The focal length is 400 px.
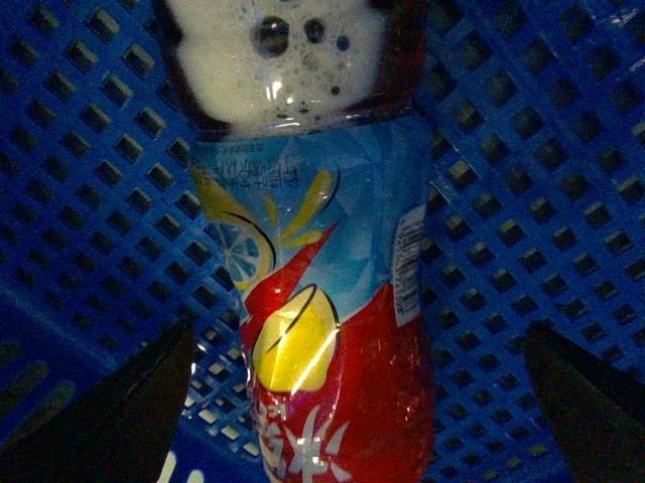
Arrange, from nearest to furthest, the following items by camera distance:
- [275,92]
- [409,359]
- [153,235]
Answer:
[275,92]
[409,359]
[153,235]

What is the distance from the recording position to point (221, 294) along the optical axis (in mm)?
164

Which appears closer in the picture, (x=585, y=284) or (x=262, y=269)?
(x=262, y=269)

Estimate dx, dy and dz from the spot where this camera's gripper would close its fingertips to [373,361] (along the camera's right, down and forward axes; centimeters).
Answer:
(0.5, 0.8, 0.4)

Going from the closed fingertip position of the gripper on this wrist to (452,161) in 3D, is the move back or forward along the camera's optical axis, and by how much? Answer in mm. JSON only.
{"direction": "forward", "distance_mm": 34}

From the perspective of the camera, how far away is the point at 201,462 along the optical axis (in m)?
0.19

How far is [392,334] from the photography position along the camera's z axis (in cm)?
10.6

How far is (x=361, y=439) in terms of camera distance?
0.11 m

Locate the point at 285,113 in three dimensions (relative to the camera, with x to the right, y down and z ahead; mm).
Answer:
(-8, -28, 83)

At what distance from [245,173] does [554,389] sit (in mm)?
83

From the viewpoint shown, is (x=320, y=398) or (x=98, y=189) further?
(x=98, y=189)

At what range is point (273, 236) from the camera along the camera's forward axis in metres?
0.09

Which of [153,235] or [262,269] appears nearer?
[262,269]

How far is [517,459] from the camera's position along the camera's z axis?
18.2cm

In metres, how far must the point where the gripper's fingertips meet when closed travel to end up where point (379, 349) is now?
0.009

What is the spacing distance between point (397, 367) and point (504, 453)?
114 millimetres

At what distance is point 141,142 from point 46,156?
38 millimetres

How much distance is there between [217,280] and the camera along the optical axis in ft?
0.53

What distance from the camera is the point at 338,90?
82 millimetres

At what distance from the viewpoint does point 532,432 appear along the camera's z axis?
0.575 feet

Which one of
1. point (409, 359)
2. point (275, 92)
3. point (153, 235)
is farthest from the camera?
point (153, 235)

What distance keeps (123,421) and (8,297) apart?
0.14 meters

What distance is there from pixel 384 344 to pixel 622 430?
5.1 cm

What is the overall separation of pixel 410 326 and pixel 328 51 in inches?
2.86

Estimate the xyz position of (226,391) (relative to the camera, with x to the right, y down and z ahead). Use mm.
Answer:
(-44, 66, 182)

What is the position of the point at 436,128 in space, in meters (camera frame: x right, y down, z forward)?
(0.037, -0.039, 0.131)

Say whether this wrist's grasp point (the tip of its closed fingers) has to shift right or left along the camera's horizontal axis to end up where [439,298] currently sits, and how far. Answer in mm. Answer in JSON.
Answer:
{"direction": "right", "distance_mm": 37}
